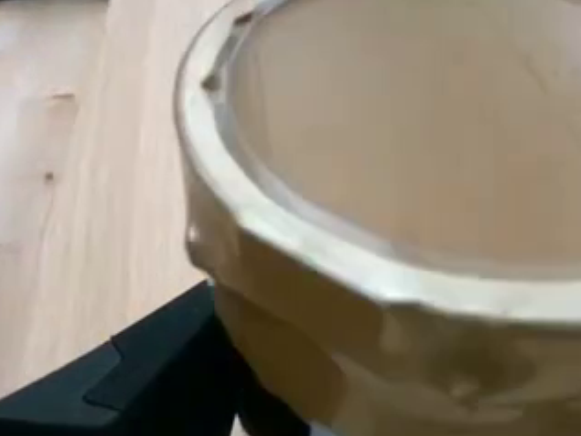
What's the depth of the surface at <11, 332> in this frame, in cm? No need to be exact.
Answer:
35 centimetres
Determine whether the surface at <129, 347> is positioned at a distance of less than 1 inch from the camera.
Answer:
no
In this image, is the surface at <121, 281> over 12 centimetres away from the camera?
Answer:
yes
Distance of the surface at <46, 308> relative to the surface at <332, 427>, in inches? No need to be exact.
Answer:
5 inches
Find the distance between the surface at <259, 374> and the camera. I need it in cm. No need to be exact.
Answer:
8 centimetres
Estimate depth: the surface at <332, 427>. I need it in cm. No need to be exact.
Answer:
7 centimetres
